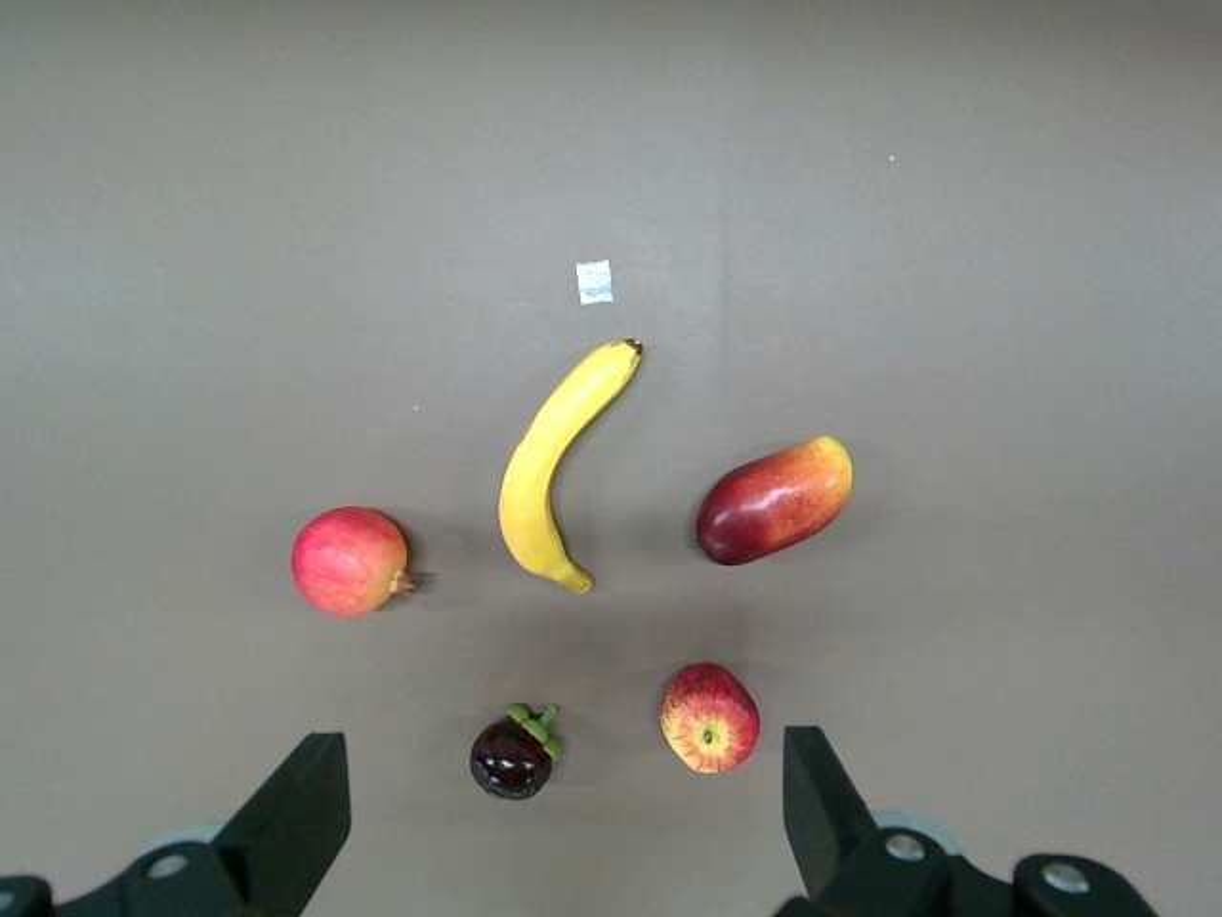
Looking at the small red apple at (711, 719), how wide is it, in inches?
2.6 in
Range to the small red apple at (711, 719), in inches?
20.1 in
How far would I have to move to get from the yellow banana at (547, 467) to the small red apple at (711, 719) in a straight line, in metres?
0.209 m
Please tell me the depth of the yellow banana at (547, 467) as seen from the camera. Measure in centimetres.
52.3 cm
